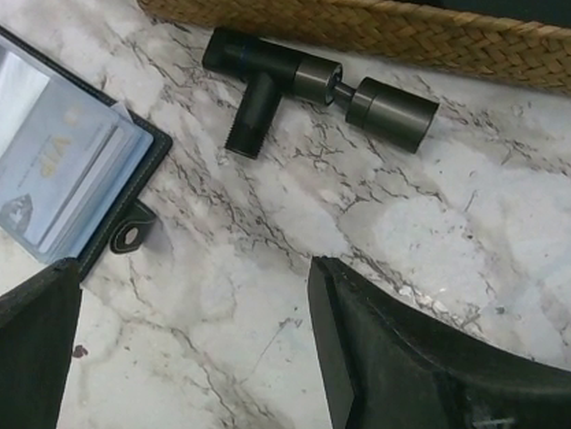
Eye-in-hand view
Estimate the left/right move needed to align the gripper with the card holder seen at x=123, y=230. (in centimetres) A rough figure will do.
5 cm left

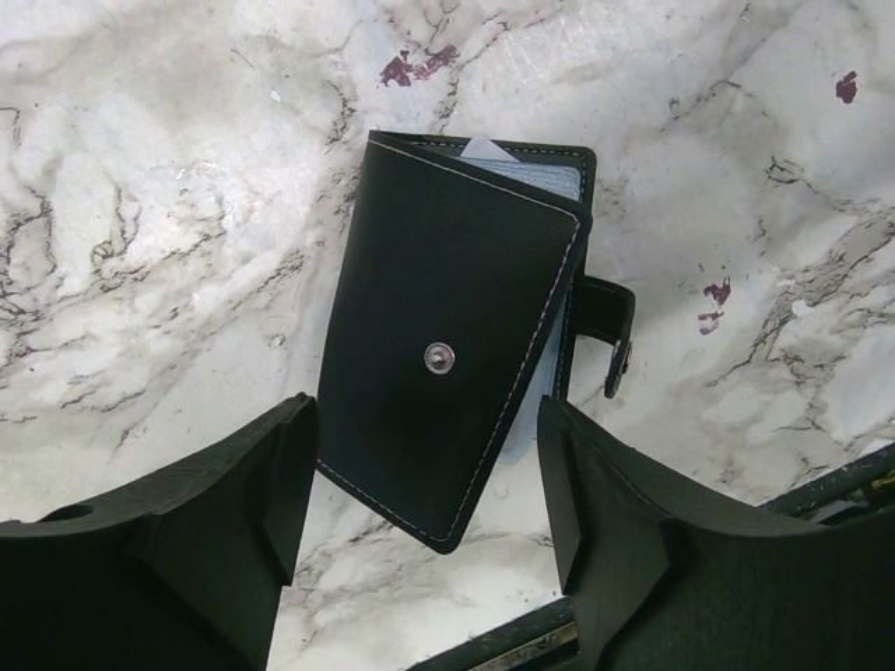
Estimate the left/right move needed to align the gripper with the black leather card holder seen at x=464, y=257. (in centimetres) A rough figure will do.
1 cm right

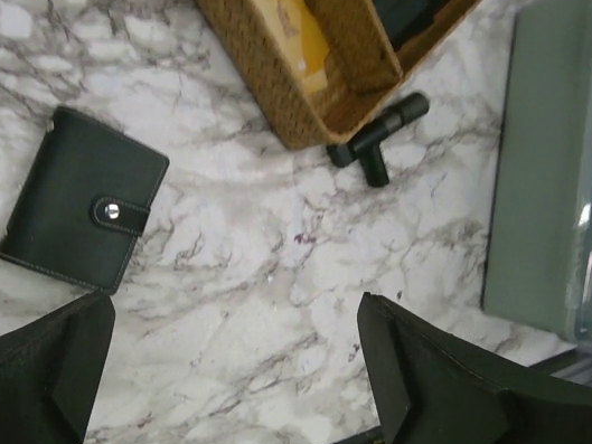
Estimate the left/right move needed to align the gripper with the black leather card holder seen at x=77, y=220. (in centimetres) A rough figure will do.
11 cm left

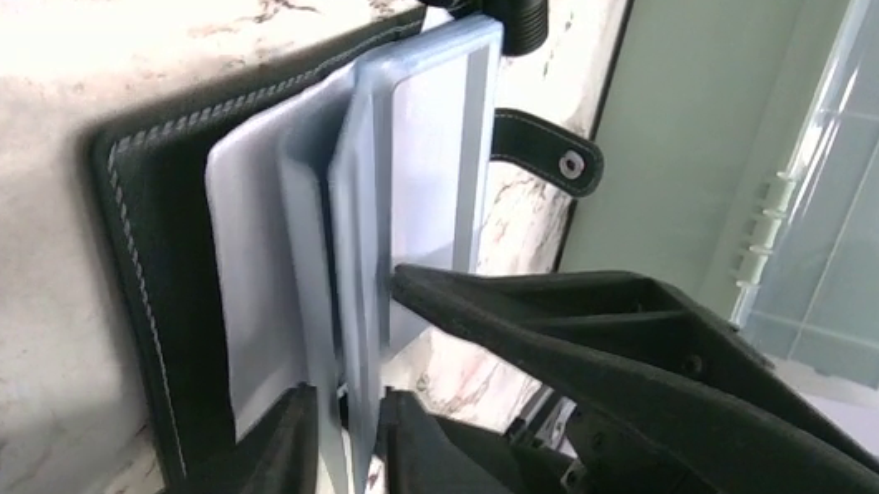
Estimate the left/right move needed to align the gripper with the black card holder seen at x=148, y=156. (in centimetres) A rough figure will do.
3 cm left

